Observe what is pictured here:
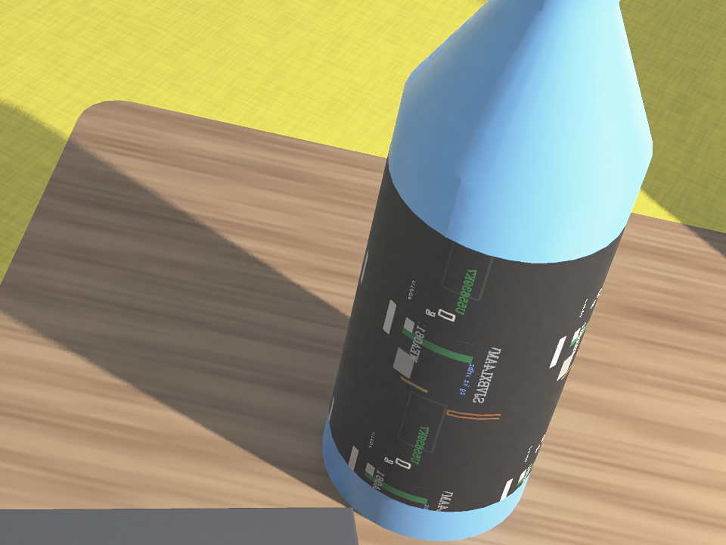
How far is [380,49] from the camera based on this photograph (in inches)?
25.95

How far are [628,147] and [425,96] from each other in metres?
0.053

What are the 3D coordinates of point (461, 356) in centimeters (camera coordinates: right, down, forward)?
(2.7, 2.3, 41.4)

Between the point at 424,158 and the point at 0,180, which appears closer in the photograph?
the point at 424,158

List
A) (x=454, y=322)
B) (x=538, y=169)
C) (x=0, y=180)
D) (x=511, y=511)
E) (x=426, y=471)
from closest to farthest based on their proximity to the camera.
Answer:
(x=538, y=169), (x=454, y=322), (x=426, y=471), (x=511, y=511), (x=0, y=180)

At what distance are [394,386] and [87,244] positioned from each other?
6.24 inches

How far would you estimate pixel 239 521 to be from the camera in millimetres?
417

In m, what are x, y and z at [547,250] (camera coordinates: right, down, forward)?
(0.048, -0.006, 0.387)

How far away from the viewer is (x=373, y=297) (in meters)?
0.426

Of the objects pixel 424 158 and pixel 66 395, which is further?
pixel 66 395

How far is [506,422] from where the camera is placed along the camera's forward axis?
1.427 feet

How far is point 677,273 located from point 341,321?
0.140 metres

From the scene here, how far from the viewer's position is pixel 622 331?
1.818 ft

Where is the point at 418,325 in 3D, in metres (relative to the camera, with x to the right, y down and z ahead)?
(0.015, 0.015, 0.413)

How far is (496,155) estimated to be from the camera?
373mm

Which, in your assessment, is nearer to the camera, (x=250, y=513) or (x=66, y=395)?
(x=250, y=513)

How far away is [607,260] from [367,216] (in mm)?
182

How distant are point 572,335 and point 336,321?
0.428 feet

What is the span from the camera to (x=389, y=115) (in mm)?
626

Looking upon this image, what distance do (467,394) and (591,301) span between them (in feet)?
0.142

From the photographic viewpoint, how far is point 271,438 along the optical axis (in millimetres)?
489

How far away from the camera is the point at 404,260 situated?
1.331 ft

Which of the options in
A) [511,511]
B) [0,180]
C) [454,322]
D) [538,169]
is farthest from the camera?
[0,180]
